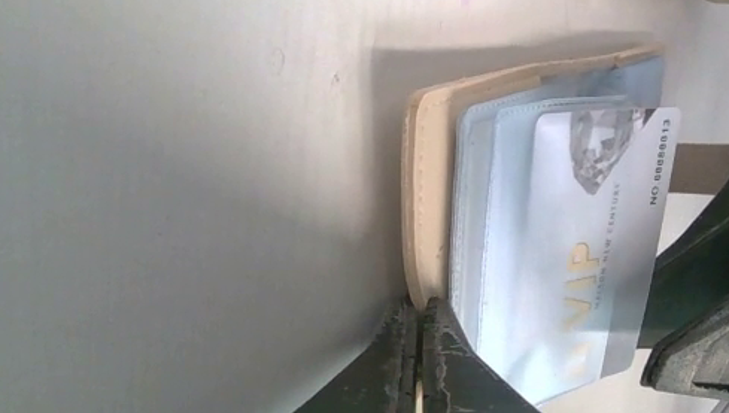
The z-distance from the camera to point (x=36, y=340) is 9.1 cm.
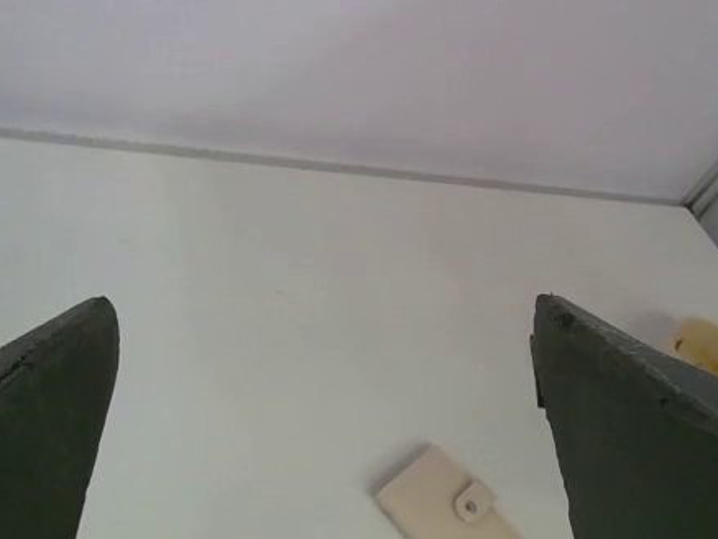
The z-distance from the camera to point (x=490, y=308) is 73.4 cm.
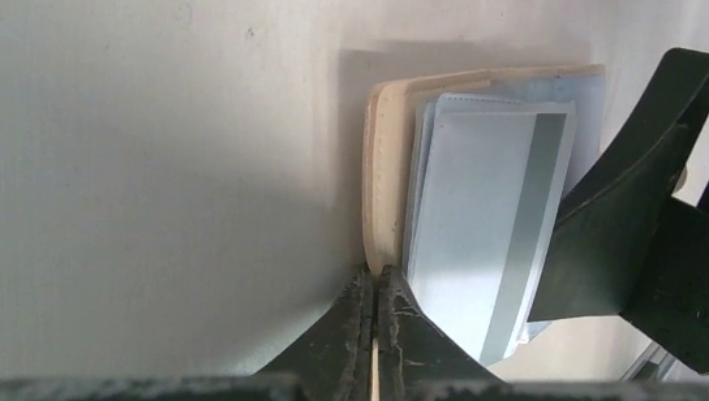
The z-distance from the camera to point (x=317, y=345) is 9.2 cm.
